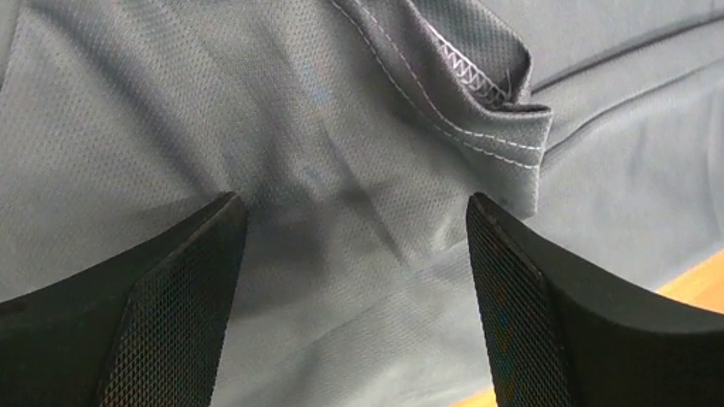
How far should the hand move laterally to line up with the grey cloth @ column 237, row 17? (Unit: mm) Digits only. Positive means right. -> -27
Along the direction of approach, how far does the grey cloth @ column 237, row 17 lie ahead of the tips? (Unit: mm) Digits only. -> 28
